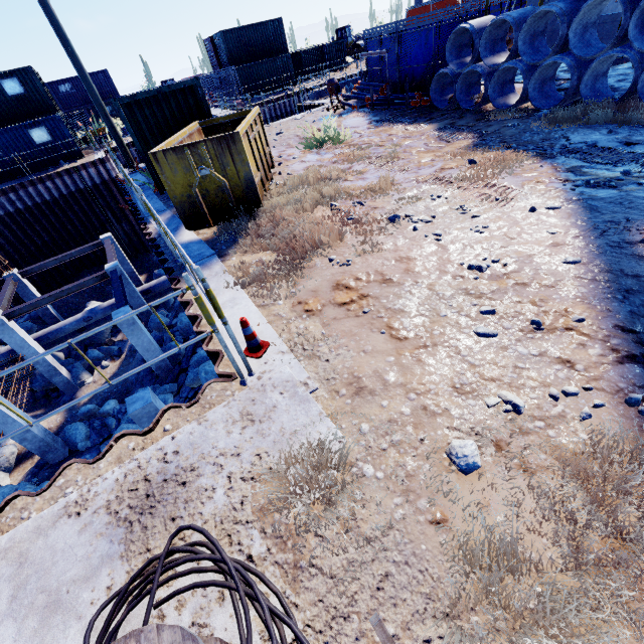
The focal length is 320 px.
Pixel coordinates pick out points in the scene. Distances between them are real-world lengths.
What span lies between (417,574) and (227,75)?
37414 millimetres

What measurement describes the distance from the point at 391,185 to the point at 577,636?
7314 millimetres

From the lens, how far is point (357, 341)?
3648 mm

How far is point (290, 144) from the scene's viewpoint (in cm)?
1247

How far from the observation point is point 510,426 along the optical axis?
2582 mm

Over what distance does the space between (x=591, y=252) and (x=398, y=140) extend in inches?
308

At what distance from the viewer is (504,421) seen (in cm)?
262

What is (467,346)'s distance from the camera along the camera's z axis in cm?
331

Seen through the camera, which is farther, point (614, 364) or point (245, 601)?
point (614, 364)

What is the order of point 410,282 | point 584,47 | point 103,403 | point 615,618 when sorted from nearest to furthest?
point 615,618, point 410,282, point 584,47, point 103,403

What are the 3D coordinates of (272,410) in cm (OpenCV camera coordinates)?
(-49, 87, 317)

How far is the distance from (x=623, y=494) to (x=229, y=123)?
10.8m

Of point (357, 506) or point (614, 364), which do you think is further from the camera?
point (614, 364)

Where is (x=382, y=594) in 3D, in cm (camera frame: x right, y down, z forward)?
(37, 164, 194)

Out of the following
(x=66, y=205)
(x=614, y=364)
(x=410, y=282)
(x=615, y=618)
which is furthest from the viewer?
(x=66, y=205)

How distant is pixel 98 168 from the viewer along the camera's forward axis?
67.6 ft

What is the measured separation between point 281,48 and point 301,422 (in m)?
38.6

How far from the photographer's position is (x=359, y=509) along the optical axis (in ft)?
7.63

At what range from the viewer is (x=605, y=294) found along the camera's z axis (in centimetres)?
349

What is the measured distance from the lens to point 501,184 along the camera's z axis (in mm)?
6094

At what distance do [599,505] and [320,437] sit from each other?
196 centimetres

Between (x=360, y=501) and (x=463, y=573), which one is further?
(x=360, y=501)

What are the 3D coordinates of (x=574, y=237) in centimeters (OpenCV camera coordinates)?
(341, -114, 436)
